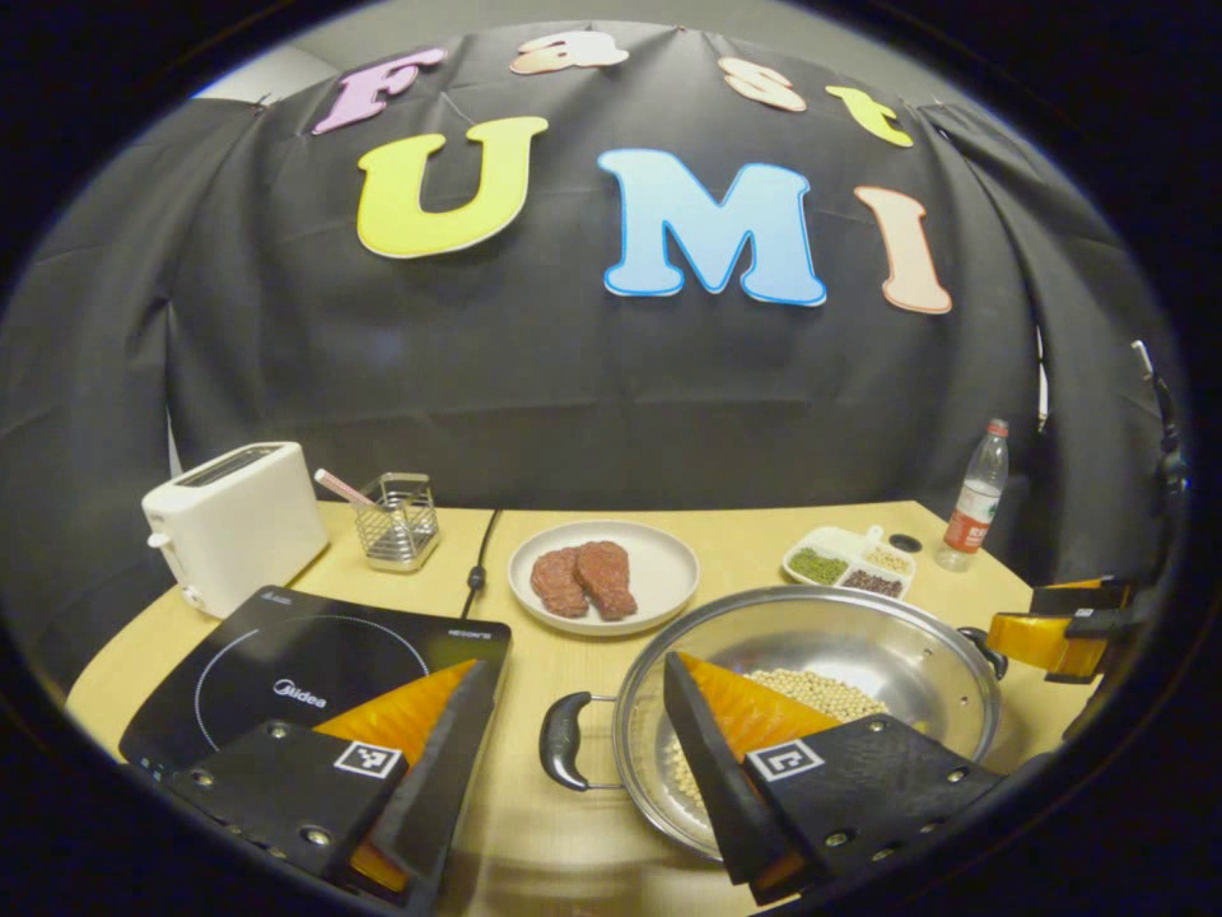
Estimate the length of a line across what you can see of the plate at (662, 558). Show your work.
Actual size ≈ 21.8 cm
Opposite edges: (509, 577), (698, 577)
Apparent size = 698 − 509 = 189 px
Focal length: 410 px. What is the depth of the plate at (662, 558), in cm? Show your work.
Distance from the camera = focal length × actual size ÷ apparent size = 410 × 21.8 ÷ 189 = 47.3 cm
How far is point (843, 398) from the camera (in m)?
0.623
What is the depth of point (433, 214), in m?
0.508
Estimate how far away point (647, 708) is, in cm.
22.4
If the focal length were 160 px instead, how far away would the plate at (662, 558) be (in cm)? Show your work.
Distance from the camera = focal length × actual size ÷ apparent size = 160 × 21.8 ÷ 189 = 18.5 cm
